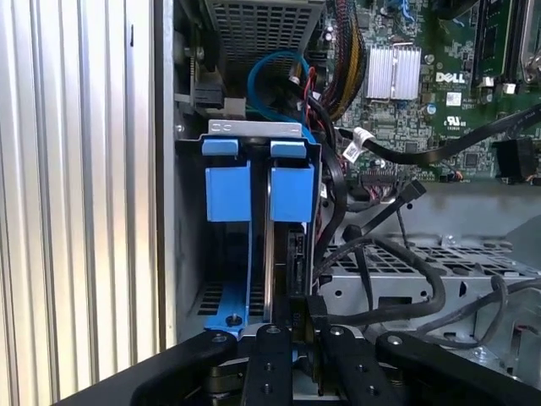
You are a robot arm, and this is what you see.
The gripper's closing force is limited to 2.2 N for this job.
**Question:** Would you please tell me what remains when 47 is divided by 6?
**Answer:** A remainder of 5

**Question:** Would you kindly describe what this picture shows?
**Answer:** A black gripper is reaching into an open computer case with blue plastic brackets, black cables and a green circuit board.

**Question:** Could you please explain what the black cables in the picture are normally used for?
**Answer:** They normally carry power or data between parts of a computer.

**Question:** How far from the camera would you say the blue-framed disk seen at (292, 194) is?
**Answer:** Roughly 16.1 cm

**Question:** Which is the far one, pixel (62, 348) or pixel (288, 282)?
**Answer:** Pixel (62, 348)

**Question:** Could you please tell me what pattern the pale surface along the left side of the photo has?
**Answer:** Parallel vertical ridges

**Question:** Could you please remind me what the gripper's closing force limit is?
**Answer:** The closing force is limited to 2.2 N.

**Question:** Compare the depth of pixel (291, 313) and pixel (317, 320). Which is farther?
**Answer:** Pixel (291, 313)

